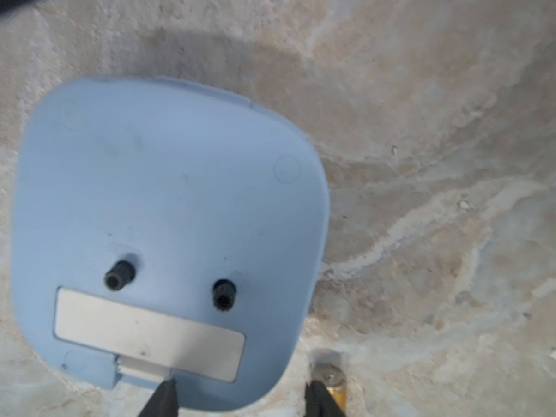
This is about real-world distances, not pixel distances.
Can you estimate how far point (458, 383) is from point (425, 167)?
9.0 centimeters
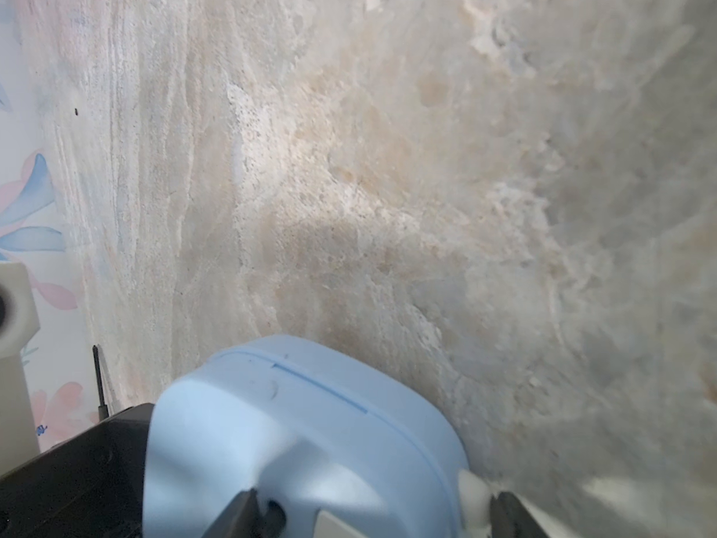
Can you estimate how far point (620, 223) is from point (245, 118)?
14.1 centimeters
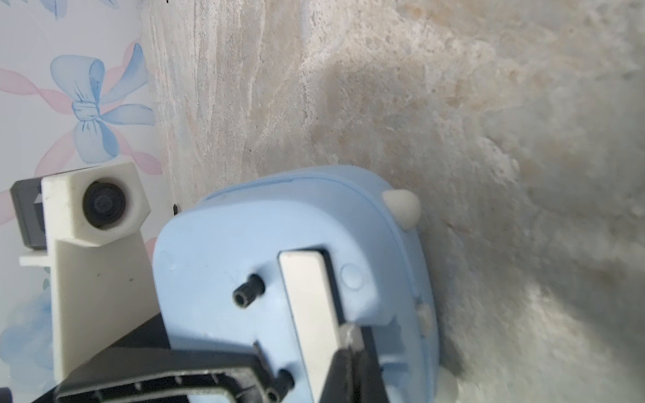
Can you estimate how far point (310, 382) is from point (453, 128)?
8.1 centimeters
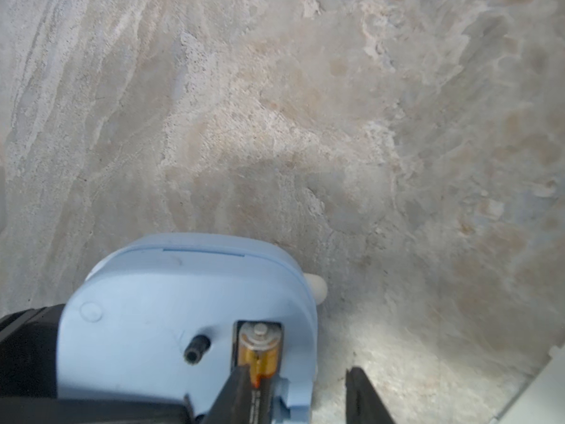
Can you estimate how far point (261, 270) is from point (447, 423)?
9.6 centimeters
